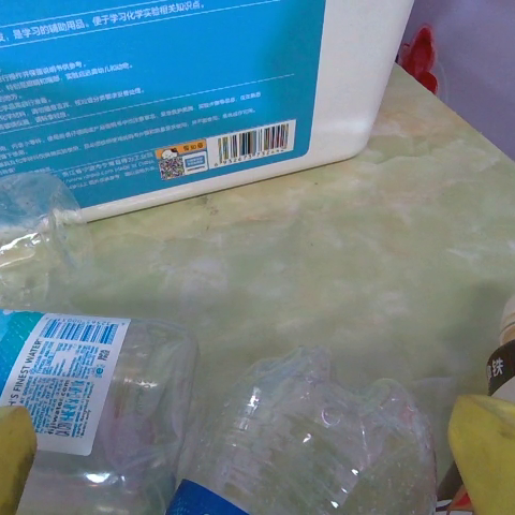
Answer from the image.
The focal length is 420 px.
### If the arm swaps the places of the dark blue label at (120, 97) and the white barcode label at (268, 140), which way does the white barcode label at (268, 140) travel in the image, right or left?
left

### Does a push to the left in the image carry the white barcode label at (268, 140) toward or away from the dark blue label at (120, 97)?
toward

